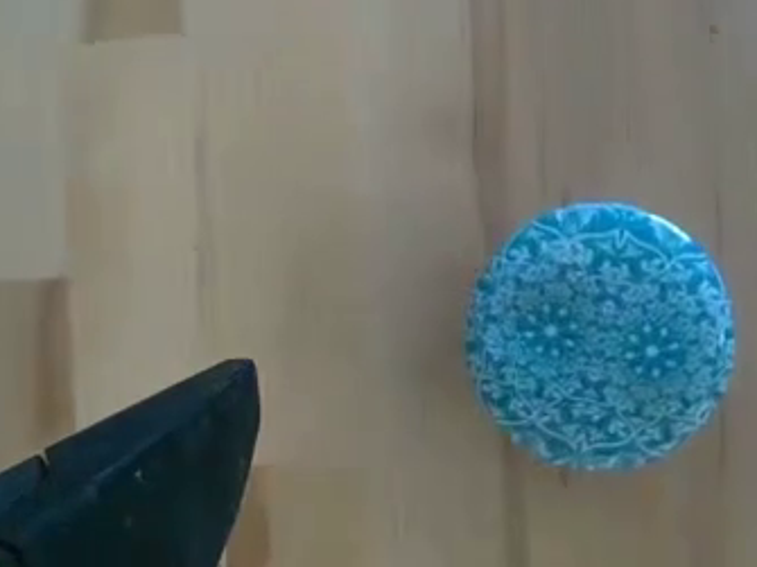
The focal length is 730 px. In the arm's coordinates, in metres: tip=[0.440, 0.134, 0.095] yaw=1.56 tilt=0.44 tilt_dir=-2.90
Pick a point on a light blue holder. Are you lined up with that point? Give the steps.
Light blue holder: at (599, 317)
Going straight down, the gripper lands at: (546, 362)
Error right in the picture ≈ 0.012 m
Error up in the picture ≈ 0.010 m
Picture right, in the arm's axes = (cos(yaw), sin(yaw)) = (cos(1.56), sin(1.56)) = (0.011, 1.000)
Picture up, in the arm's axes = (-sin(yaw), cos(yaw)) = (-1.000, 0.011)
Move = error right × picture right + error up × picture up = 0.012 × (0.011, 1.000) + 0.010 × (-1.000, 0.011) = (-0.010, 0.012) m
Target = tip + move = (0.440, 0.134) + (-0.010, 0.012) = (0.430, 0.146) m
Distance to move = √((-0.010)² + 0.012²) = 0.016 m
Lined up (within 0.02 m)? 0.016 < 0.02, so yes
